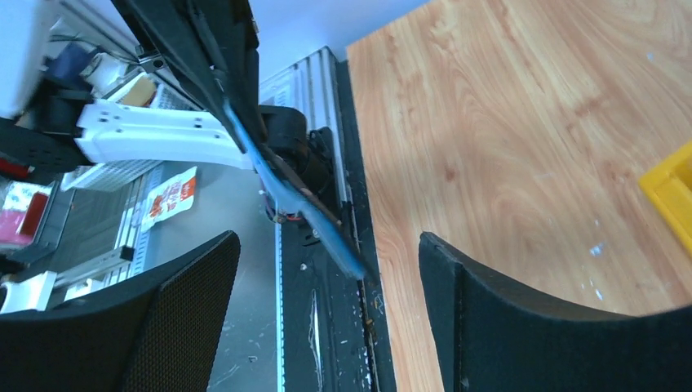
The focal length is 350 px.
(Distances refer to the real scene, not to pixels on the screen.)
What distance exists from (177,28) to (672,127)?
0.443m

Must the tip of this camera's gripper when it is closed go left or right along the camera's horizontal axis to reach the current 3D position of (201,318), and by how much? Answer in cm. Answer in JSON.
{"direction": "left", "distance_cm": 3.8}

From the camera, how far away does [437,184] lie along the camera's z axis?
0.447m

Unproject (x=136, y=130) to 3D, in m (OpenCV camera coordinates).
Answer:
(-0.238, -0.073, 0.402)

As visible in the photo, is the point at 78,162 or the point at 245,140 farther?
the point at 78,162

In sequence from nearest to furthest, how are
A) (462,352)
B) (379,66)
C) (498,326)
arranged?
(498,326) < (462,352) < (379,66)

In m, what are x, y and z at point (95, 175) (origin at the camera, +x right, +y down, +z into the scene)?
(-0.591, -0.043, 0.830)

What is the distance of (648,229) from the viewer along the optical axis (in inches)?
12.57

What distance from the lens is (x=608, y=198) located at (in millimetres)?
345

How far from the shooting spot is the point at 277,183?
0.621 feet

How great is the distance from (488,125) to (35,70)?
19.18 inches

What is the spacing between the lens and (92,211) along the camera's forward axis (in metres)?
2.789

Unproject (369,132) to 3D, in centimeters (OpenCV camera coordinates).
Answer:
(4.1, -9.5, 54.4)

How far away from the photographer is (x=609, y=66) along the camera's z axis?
0.399m

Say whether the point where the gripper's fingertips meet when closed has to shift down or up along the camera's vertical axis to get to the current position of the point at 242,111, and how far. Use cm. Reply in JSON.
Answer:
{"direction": "up", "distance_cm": 6.4}

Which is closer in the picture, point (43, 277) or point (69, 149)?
point (69, 149)

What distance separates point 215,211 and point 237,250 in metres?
0.540

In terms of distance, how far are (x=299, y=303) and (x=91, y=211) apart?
3045mm

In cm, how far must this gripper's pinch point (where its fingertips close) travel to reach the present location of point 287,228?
40.0

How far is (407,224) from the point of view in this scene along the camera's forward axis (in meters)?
0.445

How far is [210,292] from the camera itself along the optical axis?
4.59 inches

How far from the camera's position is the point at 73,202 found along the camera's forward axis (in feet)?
10.028

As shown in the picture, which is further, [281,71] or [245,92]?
[281,71]

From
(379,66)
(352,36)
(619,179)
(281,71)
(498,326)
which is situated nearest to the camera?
(498,326)

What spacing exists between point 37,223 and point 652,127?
146.44 inches

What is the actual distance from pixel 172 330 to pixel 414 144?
0.437m

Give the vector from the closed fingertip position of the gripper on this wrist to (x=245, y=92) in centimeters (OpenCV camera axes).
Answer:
(-4.7, -7.5, 4.2)
